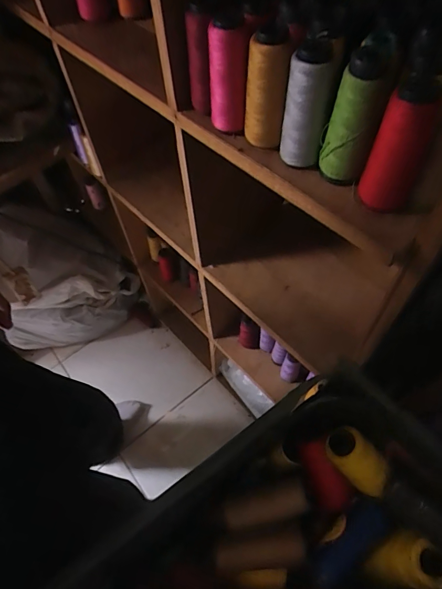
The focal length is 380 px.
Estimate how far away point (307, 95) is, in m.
0.346
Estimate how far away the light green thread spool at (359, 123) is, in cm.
34.6
